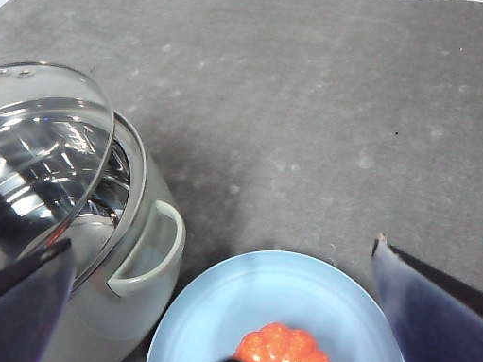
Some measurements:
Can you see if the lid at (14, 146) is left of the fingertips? Yes
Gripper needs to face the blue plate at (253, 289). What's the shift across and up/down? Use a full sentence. Before approaching the blue plate at (253, 289), the arm must first move 27 millimeters to the right and 174 millimeters down.
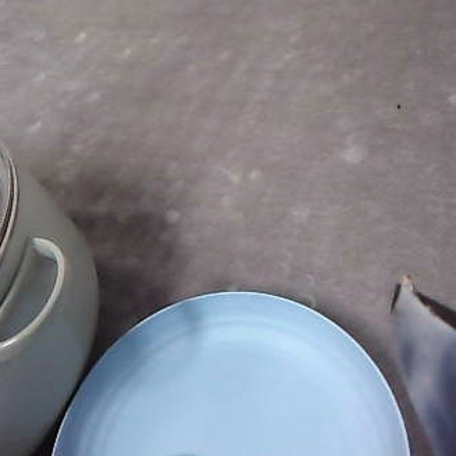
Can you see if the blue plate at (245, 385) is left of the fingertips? No
